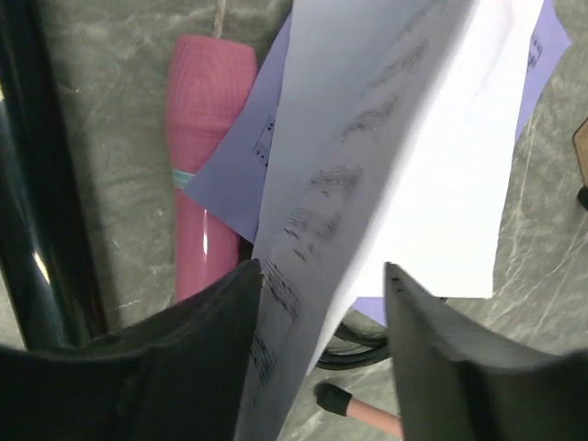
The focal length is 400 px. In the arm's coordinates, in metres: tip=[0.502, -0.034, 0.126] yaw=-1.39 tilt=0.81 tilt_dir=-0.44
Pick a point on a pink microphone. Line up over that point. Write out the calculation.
Pink microphone: pixel (212, 63)
Where the gripper would land: (263, 231)
Error right in the image ≈ -0.020 m
Error up in the image ≈ 0.077 m
Image right, in the arm's axes = (cos(yaw), sin(yaw)) = (cos(-1.39), sin(-1.39)) = (0.180, -0.984)
Image up, in the arm's axes = (-sin(yaw), cos(yaw)) = (0.984, 0.180)
Move = error right * image right + error up * image up = -0.020 * (0.180, -0.984) + 0.077 * (0.984, 0.180) = (0.072, 0.034) m
Goal = tip + move = (0.502, -0.034) + (0.072, 0.034) = (0.574, 0.000) m
Distance to move = sqrt(0.072^2 + 0.034^2) = 0.080 m
Lined up before moving (within 0.02 m)? 0.080 >= 0.02, so no
